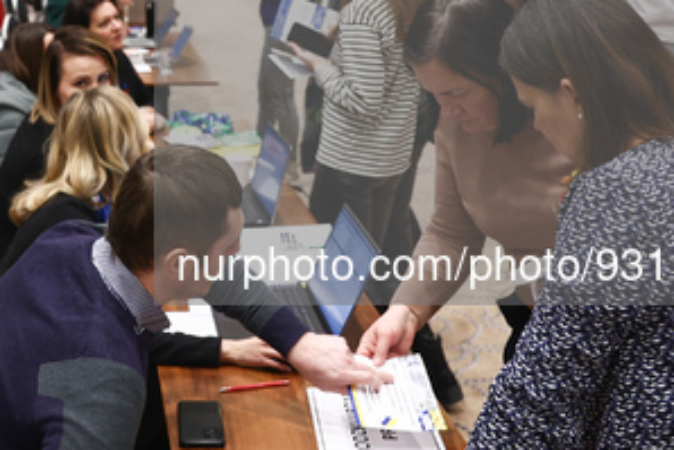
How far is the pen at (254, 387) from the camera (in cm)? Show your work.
Edge pixels: (219, 390), (289, 382)
Actual size across the view ≈ 13.6 cm
Size in the image = √((289 − 219)² + (390 − 382)²) = 70 px
Focal length ≈ 1230 px
Depth = focal length × actual size ÷ size in the image = 1230 × 13.6 ÷ 70 = 239.0 cm
